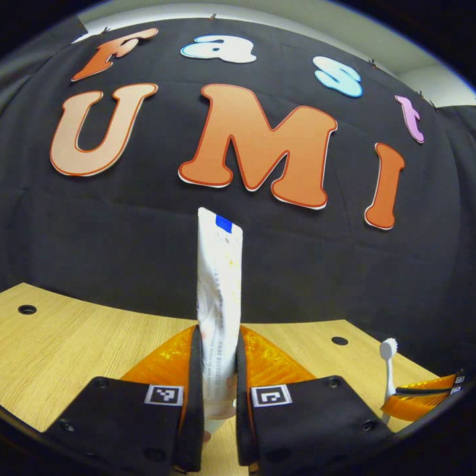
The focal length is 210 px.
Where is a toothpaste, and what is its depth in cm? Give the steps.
Location: (219, 291)
Edges: (197, 321), (240, 321)
Size in the image = 240 - 197 = 43 px
True size ≈ 2.6 cm
Depth = focal length * true size / size in the image = 210 * 2.6 / 43 = 12.7 cm
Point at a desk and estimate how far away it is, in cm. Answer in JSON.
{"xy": [73, 338], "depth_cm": 34.8}
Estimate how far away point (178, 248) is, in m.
0.50
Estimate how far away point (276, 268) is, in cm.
53.7
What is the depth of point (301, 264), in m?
0.54
